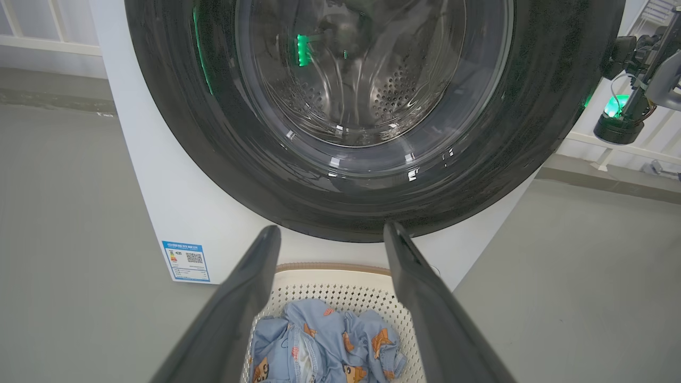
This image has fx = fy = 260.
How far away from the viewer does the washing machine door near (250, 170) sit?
32.9 cm from the camera.

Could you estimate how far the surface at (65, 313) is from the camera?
It's roughly 41.8 cm from the lens.

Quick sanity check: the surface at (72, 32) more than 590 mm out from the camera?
yes

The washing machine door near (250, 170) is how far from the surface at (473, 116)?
That's roughly 28.9 cm.

